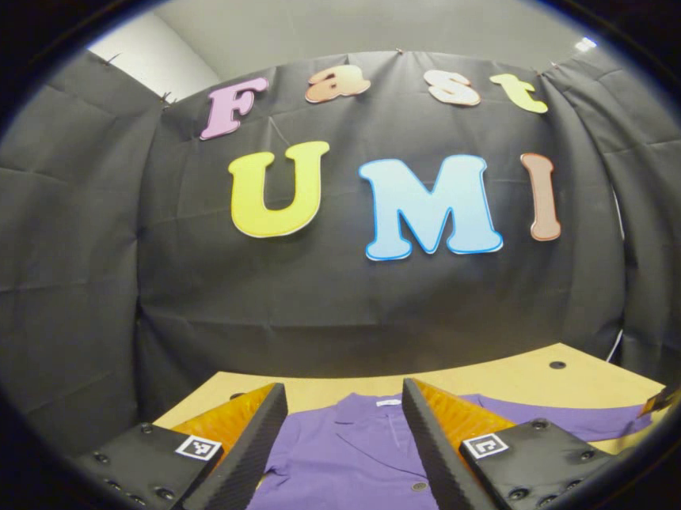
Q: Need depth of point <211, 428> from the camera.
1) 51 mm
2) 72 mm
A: 2
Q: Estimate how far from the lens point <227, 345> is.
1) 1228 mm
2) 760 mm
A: 2
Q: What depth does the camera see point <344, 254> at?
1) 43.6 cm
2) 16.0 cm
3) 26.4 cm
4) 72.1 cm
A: 4
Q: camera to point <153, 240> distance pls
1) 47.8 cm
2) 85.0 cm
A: 2
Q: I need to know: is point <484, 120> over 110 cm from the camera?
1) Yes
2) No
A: 2
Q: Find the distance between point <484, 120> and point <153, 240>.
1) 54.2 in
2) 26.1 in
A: 1
